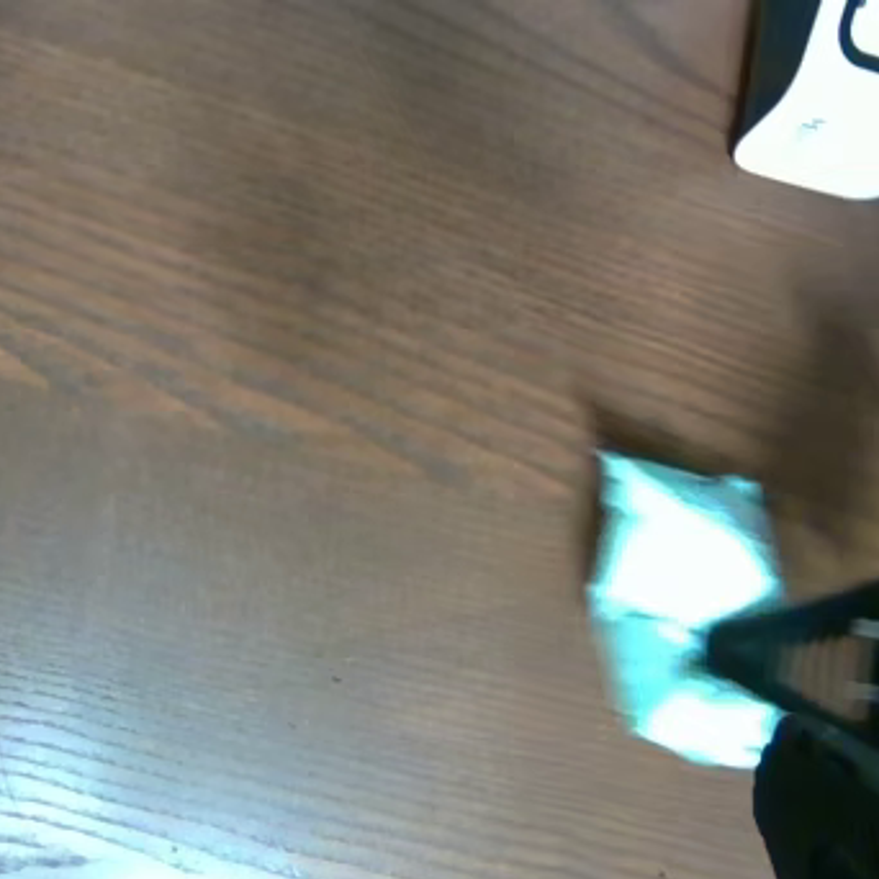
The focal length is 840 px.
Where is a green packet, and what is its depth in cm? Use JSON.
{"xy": [684, 556], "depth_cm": 34.2}
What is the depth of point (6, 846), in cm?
33.3
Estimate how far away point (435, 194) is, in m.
0.38
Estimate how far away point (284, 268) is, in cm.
36.5
